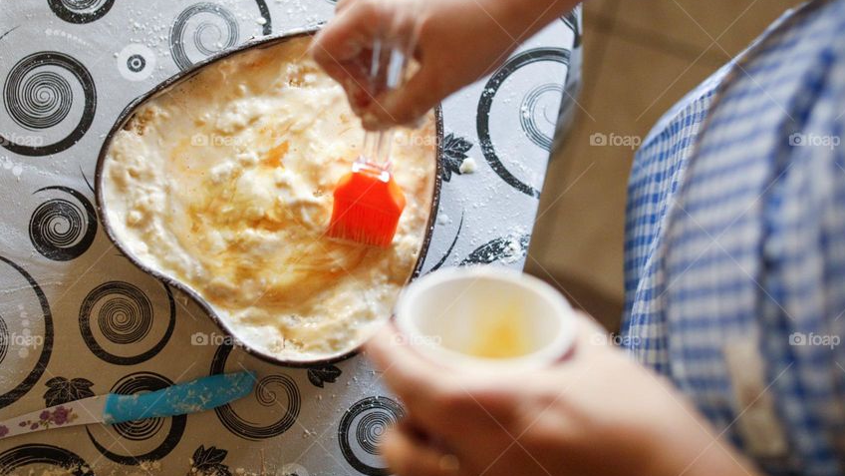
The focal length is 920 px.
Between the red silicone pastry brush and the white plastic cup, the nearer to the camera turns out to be the white plastic cup.
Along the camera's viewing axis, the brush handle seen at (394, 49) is 49.5 centimetres out.
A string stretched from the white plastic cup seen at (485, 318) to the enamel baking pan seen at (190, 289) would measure 19.5 centimetres.
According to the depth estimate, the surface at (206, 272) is 57.7 centimetres from the camera.
